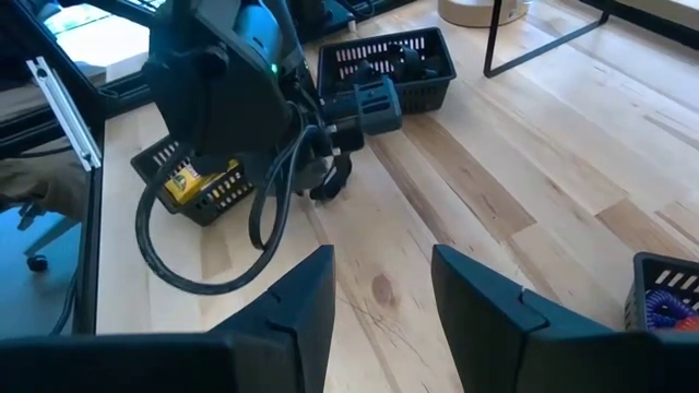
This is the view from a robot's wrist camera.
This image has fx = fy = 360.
[INFO] side shift to align with the small black basket @ [666, 273] (centimetres; positive means left): -19.3
[INFO] side shift to align with the purple coil @ [666, 309] (centimetres; count left as positive): -19.4
[INFO] tool tip to the purple coil @ [666, 309] along axis (centimetres): 9.5
[INFO] TCP vertical move in camera frame for the purple coil @ [666, 309]: down
[INFO] the small black basket @ [666, 273] range from camera (centimetres): 23.1
